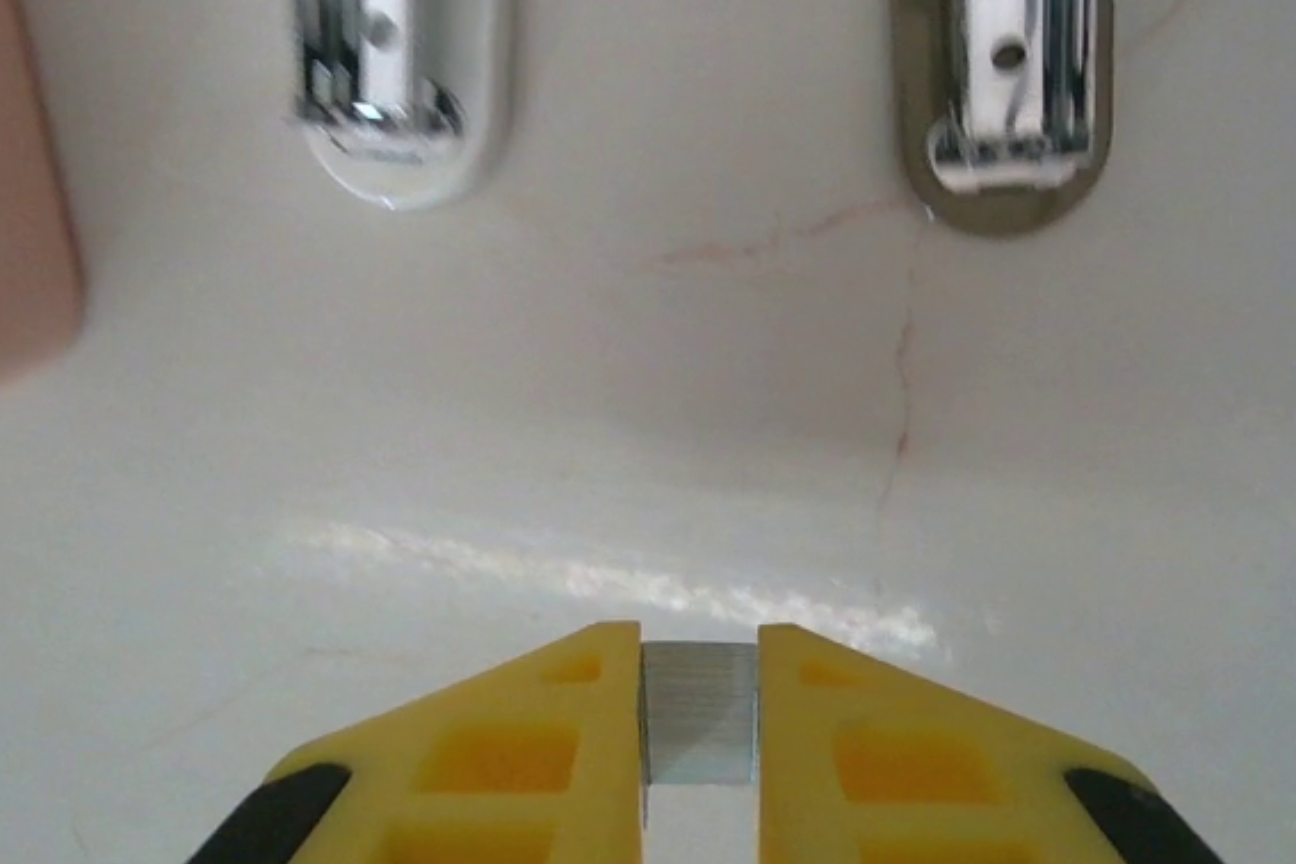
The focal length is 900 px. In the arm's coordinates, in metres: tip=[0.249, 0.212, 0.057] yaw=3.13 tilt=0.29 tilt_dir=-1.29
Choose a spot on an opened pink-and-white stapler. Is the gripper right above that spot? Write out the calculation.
Opened pink-and-white stapler: pixel (395, 21)
Where the gripper would land: (704, 671)
Gap right in the picture: about -0.040 m
Gap up in the picture: about 0.071 m
Picture right, in the arm's axes = (cos(yaw), sin(yaw)) = (cos(3.13), sin(3.13)) = (-1.000, 0.012)
Picture up, in the arm's axes = (-sin(yaw), cos(yaw)) = (-0.012, -1.000)
Move = gap right * picture right + gap up * picture up = -0.040 * (-1.000, 0.012) + 0.071 * (-0.012, -1.000) = (0.039, -0.071) m
Target = tip + move = (0.249, 0.212) + (0.039, -0.071) = (0.288, 0.141) m
Distance to move = sqrt(0.039^2 + (-0.071)^2) = 0.081 m
Lined up (within 0.02 m)? 0.081 >= 0.02, so no
